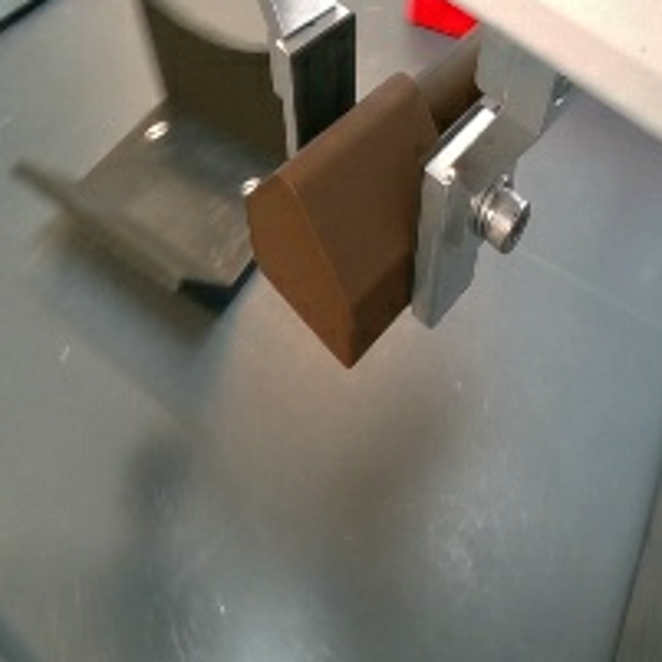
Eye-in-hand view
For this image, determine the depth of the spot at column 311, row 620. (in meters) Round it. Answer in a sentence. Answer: The spot at column 311, row 620 sits 0.20 meters from the camera.
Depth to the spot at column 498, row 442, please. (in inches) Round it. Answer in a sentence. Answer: Relative to the camera, the spot at column 498, row 442 sits at a depth of 9 inches.
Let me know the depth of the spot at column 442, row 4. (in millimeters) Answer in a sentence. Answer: The distance between the lens and the spot at column 442, row 4 is 365 millimeters.
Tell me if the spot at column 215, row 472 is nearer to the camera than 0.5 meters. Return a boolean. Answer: true
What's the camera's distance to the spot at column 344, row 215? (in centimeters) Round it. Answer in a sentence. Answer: The distance between the lens and the spot at column 344, row 215 is 11 centimeters.
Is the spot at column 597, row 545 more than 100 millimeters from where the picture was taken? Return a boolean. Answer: true
